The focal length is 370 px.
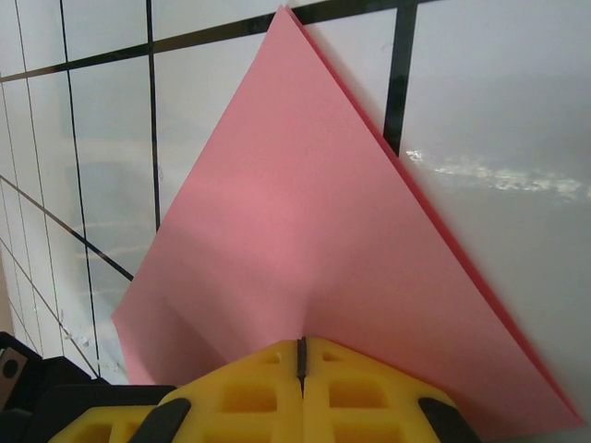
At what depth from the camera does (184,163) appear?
12.5 centimetres

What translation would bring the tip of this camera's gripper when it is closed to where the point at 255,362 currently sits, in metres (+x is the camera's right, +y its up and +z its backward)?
(-0.011, 0.005, 0.016)

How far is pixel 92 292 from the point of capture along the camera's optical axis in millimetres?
228

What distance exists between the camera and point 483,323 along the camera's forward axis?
0.205ft

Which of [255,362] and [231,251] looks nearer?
[255,362]

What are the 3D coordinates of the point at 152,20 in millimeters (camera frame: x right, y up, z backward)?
(-49, 71, -125)

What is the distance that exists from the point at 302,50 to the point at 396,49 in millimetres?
23

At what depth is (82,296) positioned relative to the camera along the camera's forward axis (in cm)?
24.8

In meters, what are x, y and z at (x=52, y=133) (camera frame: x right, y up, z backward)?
(-0.160, 0.061, -0.237)

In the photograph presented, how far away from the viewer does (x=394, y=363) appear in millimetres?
76

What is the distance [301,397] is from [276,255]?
40 millimetres

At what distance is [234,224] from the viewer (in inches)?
4.26

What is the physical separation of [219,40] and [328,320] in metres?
0.081

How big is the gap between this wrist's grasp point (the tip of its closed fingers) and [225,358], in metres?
0.043

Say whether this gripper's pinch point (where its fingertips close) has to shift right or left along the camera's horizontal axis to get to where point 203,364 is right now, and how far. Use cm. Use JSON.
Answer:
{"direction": "left", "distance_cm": 3.7}

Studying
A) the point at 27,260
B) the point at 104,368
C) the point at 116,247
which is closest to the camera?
the point at 116,247

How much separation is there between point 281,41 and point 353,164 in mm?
35

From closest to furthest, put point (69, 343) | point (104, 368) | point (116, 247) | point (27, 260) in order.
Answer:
point (116, 247) < point (104, 368) < point (69, 343) < point (27, 260)

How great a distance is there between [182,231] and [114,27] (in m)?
0.090

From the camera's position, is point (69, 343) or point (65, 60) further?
point (69, 343)

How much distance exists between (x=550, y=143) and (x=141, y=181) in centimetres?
14.1

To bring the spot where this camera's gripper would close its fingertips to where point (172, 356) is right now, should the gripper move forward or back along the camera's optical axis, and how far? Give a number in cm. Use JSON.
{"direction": "forward", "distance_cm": 6.3}

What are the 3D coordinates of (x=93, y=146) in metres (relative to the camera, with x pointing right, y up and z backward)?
(-0.103, 0.041, -0.186)

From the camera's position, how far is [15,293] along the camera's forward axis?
489 millimetres

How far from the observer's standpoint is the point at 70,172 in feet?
0.726

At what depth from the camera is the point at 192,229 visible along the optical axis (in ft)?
0.413

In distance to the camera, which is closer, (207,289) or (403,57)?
(403,57)
